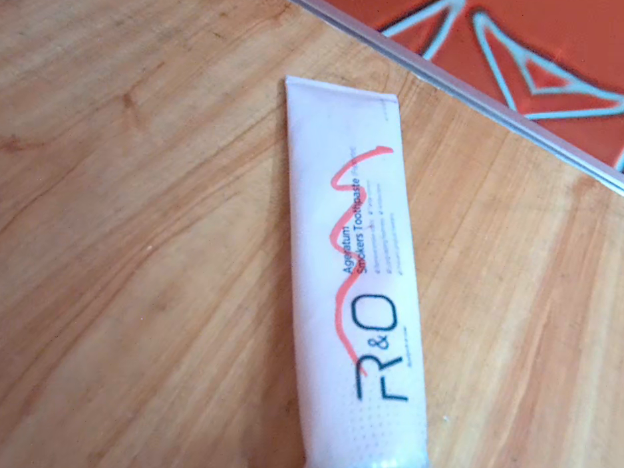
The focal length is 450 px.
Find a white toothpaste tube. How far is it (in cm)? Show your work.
Pixel: (360, 357)
Endpoints: (295, 338), (421, 330)
Span in pixels = √((421 - 295)² + (338 - 330)²) = 126 px
True span ≈ 3.4 cm
Depth = focal length × true span / span in pixels = 450 × 3.4 / 126 = 12.1 cm
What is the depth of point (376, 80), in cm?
20.8
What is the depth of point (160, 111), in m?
0.168
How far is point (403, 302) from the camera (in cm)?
12.5
